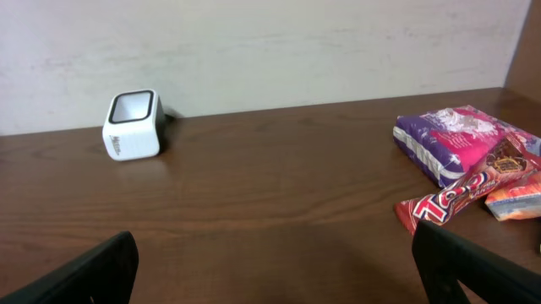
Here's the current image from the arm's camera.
Check the distance from my fingertips to the packet located at (508, 163). Give it in cm. 33.3 cm
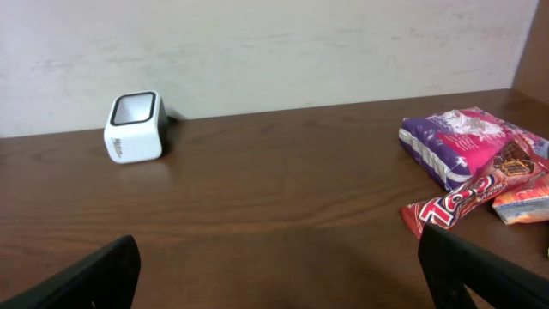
Check the distance from my fingertips to the red-brown chocolate bar located at (515, 166). Give it in cm. 33.3 cm
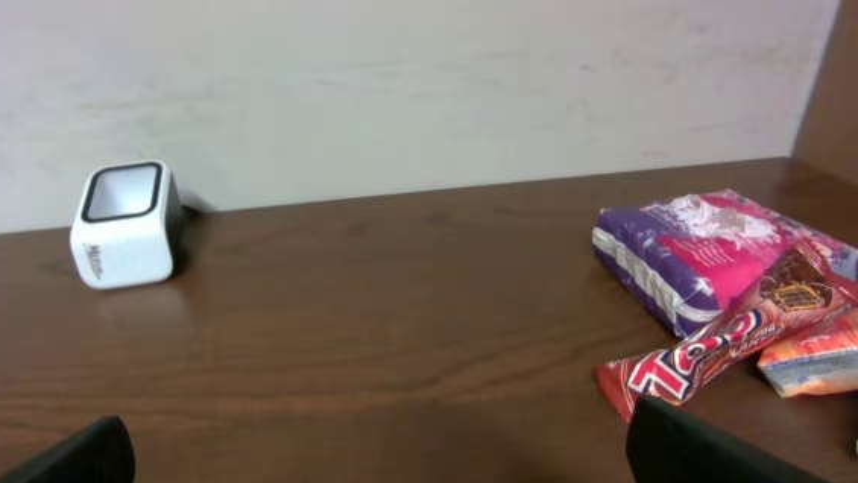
Check the distance from my fingertips to the packet located at (799, 293). Give it in cm. 33.3 cm
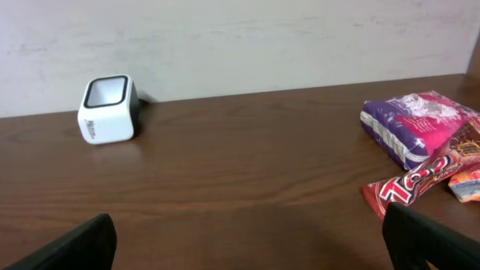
Check the distance from my fingertips to the packet located at (471, 145). Give it in cm. 33.4 cm
